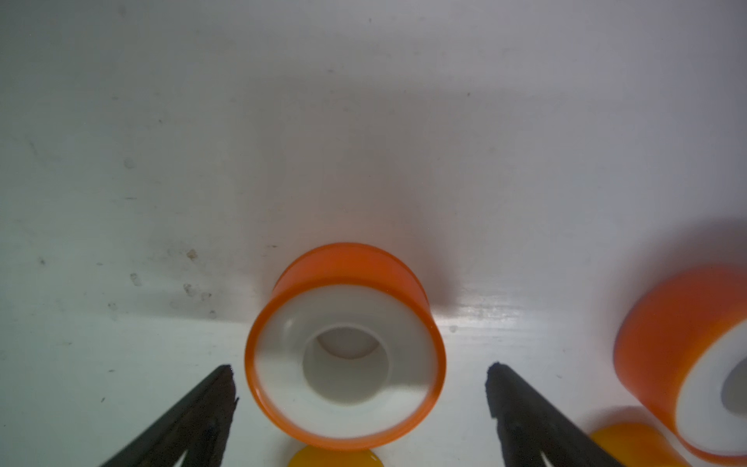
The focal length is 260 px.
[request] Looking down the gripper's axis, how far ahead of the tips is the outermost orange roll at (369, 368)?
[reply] 0.6 centimetres
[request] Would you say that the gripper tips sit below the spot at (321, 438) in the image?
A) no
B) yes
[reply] A)
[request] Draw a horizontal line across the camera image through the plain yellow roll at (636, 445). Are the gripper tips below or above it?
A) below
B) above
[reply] B)
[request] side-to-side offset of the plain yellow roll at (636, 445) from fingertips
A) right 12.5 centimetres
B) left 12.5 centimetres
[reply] A)
